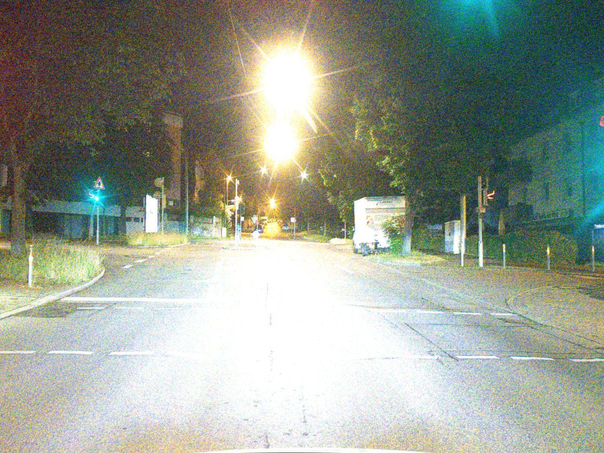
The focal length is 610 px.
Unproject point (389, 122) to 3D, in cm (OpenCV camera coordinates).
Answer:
(369, -419, 2569)

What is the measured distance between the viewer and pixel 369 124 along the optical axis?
98.9 feet

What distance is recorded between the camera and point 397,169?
88.3ft

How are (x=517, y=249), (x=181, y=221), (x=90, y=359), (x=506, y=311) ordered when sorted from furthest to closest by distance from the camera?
(x=181, y=221)
(x=517, y=249)
(x=506, y=311)
(x=90, y=359)

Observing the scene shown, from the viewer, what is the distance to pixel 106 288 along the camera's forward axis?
14672mm

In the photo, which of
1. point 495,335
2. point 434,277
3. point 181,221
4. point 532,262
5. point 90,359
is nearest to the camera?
point 90,359

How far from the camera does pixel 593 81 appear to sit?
1482 inches

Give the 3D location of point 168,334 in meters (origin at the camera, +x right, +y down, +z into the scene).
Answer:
(-1.89, 1.46, 8.58)

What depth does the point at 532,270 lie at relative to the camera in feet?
72.3

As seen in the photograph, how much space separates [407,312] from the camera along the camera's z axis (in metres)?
11.3

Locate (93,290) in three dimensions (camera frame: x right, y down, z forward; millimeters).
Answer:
(-4872, 1429, 14127)

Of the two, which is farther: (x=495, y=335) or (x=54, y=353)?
(x=495, y=335)

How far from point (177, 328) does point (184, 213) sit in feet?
200

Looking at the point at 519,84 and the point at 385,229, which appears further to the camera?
the point at 385,229

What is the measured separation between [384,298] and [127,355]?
7.55 meters

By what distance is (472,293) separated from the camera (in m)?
14.6

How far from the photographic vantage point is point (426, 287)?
16279 mm

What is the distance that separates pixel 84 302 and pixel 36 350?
4.78 metres

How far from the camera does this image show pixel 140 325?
9479mm

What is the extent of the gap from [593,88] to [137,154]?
33.2m

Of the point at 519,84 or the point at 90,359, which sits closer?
the point at 90,359

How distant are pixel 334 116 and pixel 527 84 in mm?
16669

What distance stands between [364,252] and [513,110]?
10550 millimetres
